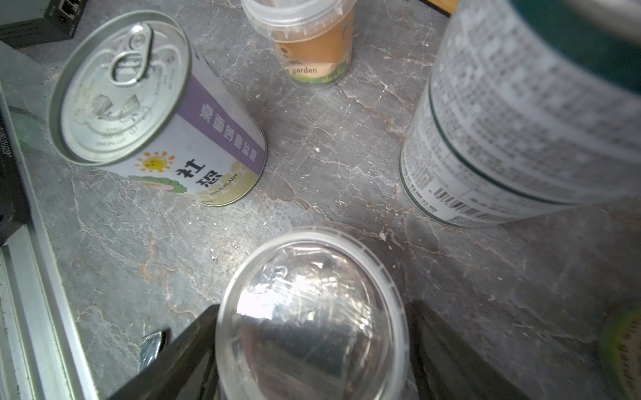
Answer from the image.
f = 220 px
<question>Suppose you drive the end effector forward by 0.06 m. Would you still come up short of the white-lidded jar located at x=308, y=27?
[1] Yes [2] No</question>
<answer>[1]</answer>
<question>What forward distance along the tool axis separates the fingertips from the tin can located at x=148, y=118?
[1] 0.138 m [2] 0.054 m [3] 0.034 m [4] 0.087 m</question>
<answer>[3]</answer>
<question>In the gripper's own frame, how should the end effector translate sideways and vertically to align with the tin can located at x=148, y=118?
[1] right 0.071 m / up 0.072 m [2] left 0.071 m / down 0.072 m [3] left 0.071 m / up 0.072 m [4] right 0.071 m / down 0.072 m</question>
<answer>[3]</answer>
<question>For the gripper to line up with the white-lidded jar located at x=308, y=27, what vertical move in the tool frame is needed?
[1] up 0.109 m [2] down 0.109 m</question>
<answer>[1]</answer>
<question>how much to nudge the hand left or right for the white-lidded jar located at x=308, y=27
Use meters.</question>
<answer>left 0.005 m</answer>
